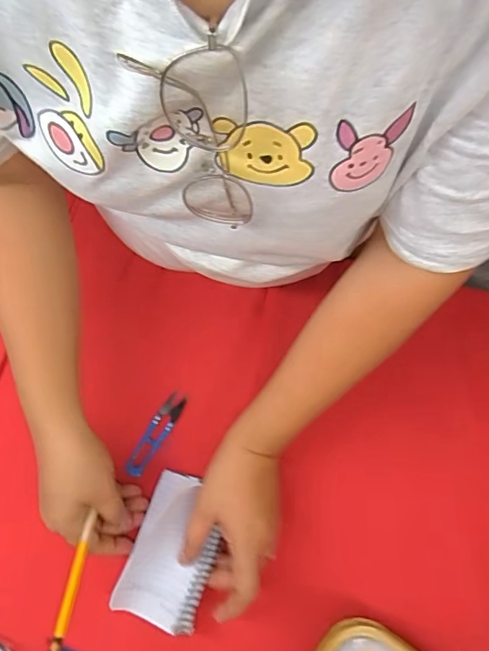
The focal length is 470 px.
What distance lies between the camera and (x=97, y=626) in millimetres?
456

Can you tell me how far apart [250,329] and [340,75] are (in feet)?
1.19

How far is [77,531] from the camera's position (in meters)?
0.42

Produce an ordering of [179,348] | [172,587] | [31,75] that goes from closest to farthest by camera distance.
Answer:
1. [31,75]
2. [172,587]
3. [179,348]

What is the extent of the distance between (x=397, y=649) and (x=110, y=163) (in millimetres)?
441

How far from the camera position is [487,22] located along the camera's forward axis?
0.639 feet

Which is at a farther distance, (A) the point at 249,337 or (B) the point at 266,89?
(A) the point at 249,337

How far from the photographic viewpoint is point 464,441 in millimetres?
528

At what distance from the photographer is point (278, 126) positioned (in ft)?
0.82

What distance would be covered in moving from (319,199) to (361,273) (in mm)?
107

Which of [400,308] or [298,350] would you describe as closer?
[400,308]

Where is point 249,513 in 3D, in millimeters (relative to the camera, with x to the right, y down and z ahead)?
(5, 169, 421)

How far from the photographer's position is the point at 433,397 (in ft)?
1.81

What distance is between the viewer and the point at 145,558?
18.06 inches

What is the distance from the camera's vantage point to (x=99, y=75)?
0.24 metres

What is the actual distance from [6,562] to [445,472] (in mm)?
478

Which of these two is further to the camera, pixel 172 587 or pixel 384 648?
pixel 172 587

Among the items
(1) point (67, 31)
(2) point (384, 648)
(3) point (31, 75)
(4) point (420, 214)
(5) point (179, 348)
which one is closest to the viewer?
(1) point (67, 31)

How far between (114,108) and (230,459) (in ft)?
1.02

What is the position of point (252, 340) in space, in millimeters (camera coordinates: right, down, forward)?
(10, 18, 555)

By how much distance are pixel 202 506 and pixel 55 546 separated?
0.639 feet

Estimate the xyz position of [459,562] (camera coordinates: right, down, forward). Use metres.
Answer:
(0.224, 0.247, 0.489)

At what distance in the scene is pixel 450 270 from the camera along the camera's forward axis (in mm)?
336
